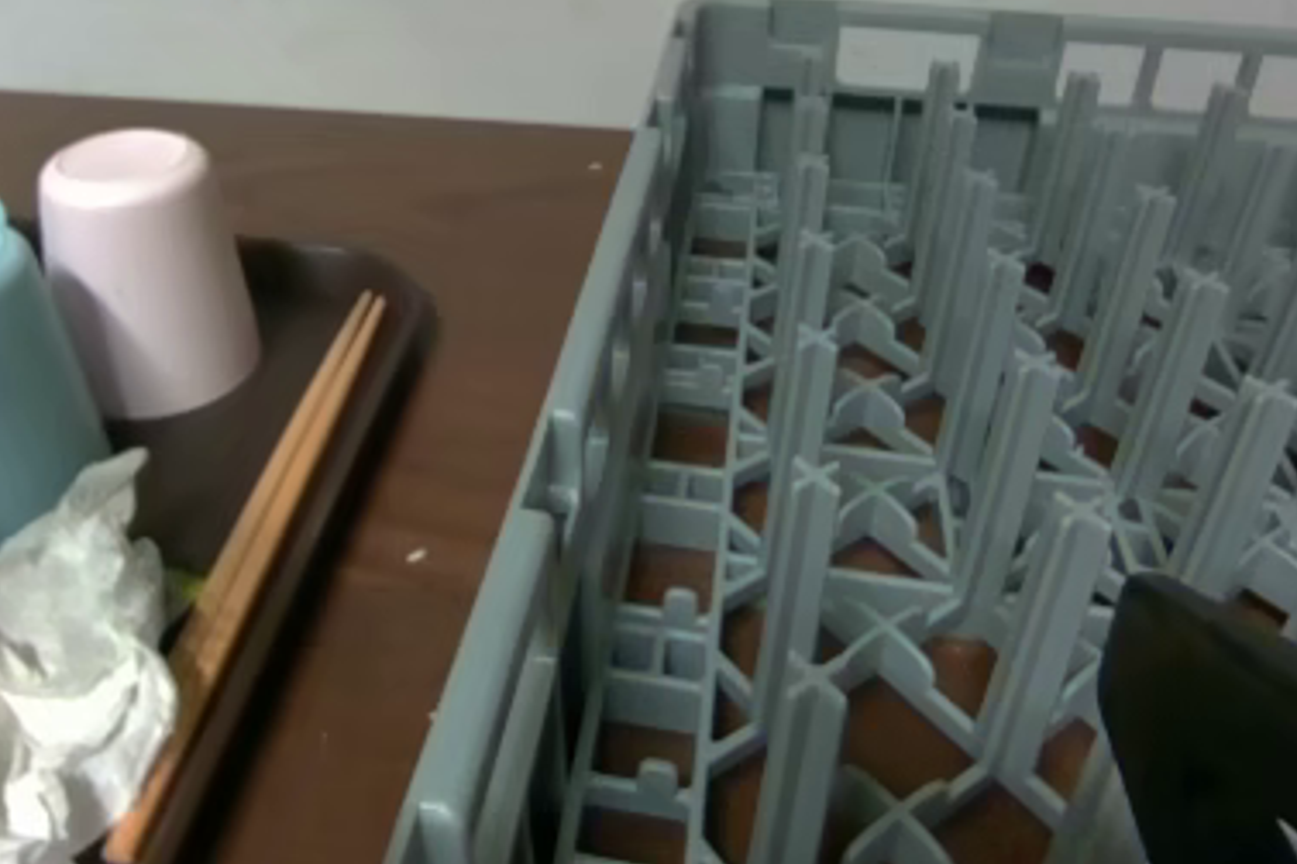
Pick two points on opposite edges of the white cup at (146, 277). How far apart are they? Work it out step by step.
Actual span ≈ 9.7 cm
Edge pixels: (104, 136), (185, 406)
Span in pixels = √((185 - 104)² + (406 - 136)²) = 282 px
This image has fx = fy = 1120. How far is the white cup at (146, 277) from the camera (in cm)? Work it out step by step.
Depth = focal length · actual span / span in pixels = 1120 · 9.7 / 282 = 38.5 cm
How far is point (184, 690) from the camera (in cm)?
28.4
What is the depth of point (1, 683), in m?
0.260
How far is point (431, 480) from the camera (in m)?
0.367
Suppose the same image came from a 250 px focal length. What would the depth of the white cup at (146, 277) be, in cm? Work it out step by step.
Depth = focal length · actual span / span in pixels = 250 · 9.7 / 282 = 8.6 cm
